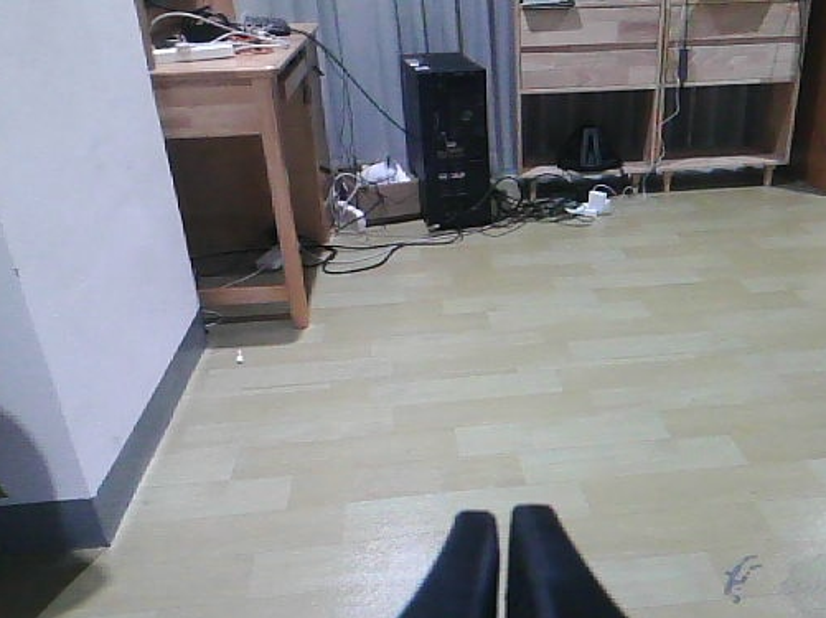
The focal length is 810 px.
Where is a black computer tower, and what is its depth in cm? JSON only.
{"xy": [444, 83], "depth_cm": 288.9}
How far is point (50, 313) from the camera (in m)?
1.363
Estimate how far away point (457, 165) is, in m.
3.050
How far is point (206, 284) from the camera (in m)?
2.686
